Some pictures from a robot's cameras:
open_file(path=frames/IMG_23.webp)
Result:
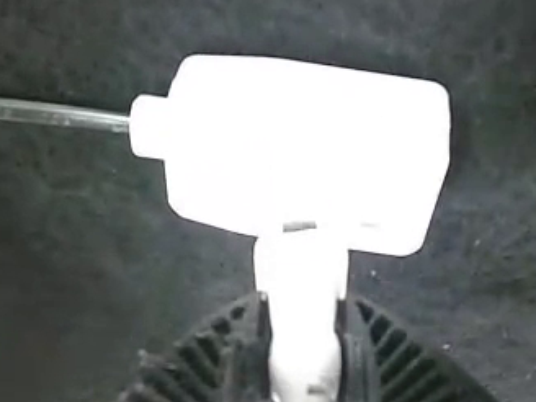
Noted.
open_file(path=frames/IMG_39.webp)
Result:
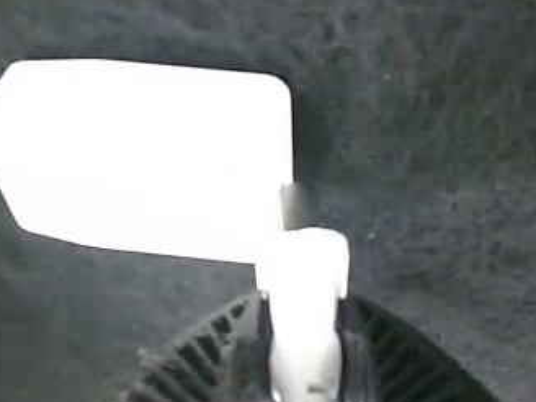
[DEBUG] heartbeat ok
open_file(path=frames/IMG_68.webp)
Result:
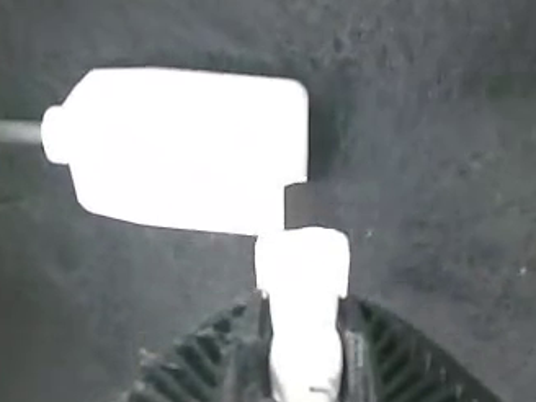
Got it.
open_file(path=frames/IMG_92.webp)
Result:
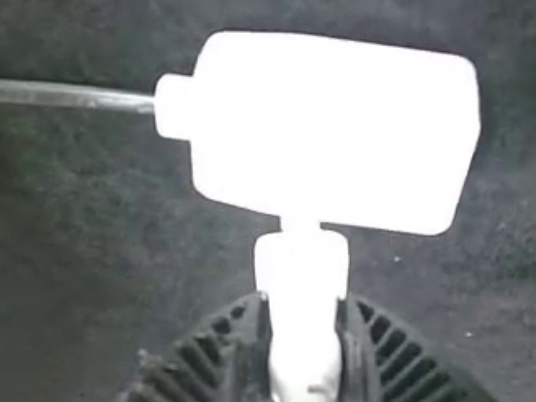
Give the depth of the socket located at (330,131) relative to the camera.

127 millimetres

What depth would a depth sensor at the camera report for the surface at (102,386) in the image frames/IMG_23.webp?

216 millimetres

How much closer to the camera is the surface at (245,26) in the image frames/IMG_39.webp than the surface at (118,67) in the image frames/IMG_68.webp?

46 millimetres

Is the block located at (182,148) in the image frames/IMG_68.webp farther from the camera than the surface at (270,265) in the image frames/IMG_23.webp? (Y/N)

Y

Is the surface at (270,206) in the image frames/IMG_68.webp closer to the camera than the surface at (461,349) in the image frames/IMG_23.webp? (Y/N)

Y

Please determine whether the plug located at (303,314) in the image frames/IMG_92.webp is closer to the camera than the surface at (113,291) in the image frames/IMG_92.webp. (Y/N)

Y

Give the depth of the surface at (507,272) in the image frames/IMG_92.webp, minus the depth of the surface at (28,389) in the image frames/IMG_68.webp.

-69 millimetres

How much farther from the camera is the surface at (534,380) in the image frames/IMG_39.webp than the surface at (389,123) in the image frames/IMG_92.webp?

59 millimetres

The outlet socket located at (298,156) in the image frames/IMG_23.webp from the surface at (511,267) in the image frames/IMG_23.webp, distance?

64 millimetres

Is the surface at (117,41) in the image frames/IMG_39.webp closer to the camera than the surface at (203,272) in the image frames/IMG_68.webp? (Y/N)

Y

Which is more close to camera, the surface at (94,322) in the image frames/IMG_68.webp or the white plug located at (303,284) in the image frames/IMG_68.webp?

the white plug located at (303,284) in the image frames/IMG_68.webp

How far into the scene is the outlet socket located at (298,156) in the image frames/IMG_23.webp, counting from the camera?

129 millimetres

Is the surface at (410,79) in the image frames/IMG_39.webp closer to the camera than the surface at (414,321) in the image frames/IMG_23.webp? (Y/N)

Y

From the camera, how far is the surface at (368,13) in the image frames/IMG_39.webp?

113 millimetres

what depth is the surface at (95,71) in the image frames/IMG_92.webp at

142 millimetres

